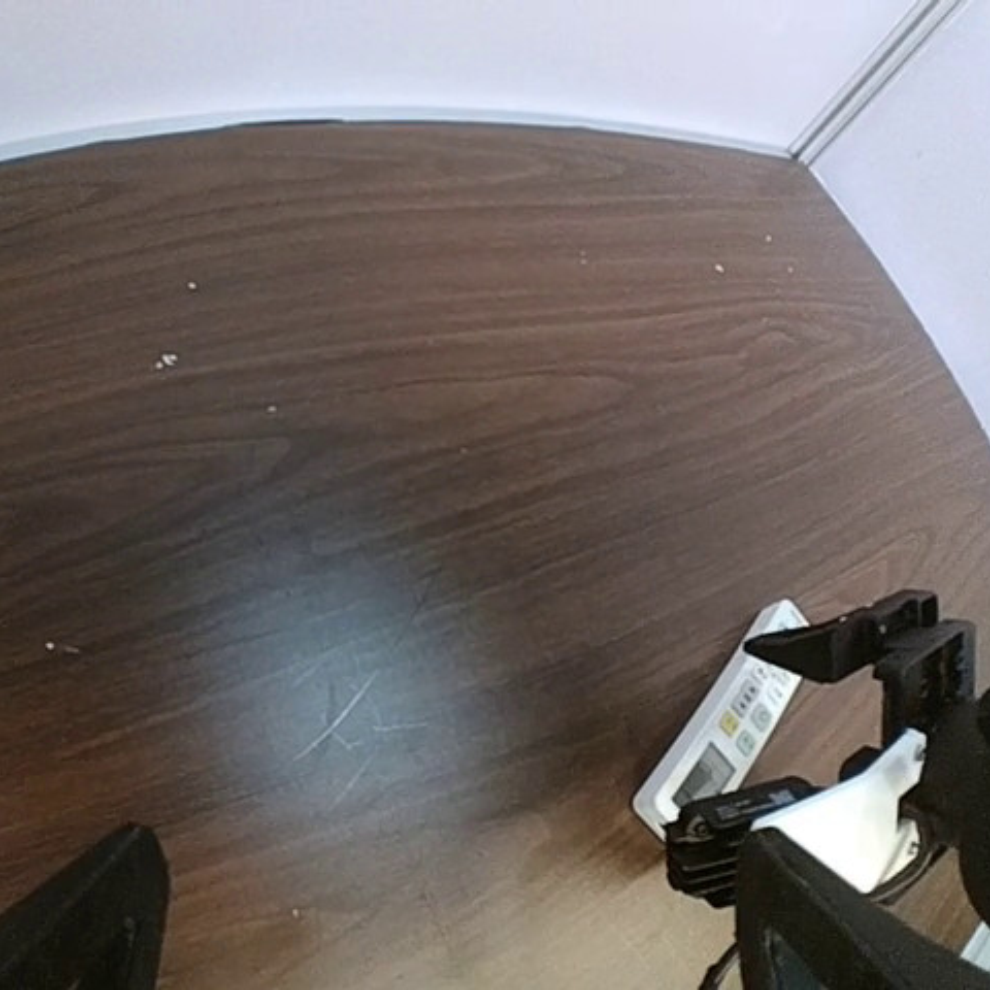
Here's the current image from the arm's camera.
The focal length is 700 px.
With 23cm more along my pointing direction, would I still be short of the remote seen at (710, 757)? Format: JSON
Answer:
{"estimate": false}
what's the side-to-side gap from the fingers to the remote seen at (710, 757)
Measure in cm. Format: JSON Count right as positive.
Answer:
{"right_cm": 12.1}
